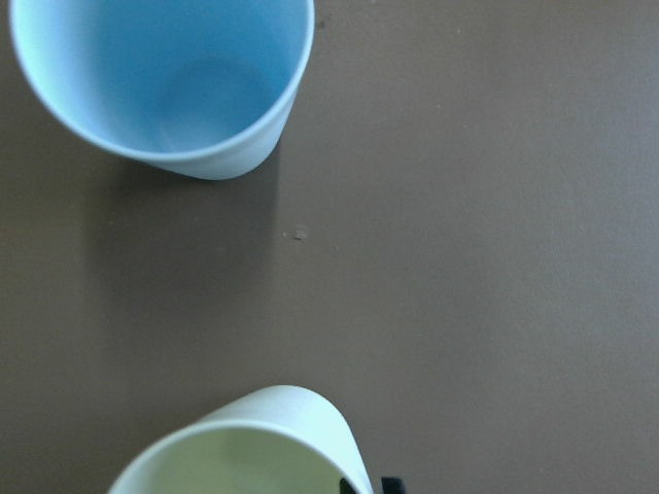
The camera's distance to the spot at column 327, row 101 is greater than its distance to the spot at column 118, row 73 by 1.5 inches.
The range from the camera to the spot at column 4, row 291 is 7.6 inches.
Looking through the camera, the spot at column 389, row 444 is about 8.0 inches away.
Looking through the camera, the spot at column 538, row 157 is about 8.5 inches away.
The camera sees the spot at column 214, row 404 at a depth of 7.8 inches.
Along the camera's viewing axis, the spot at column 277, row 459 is 8.1 inches out.
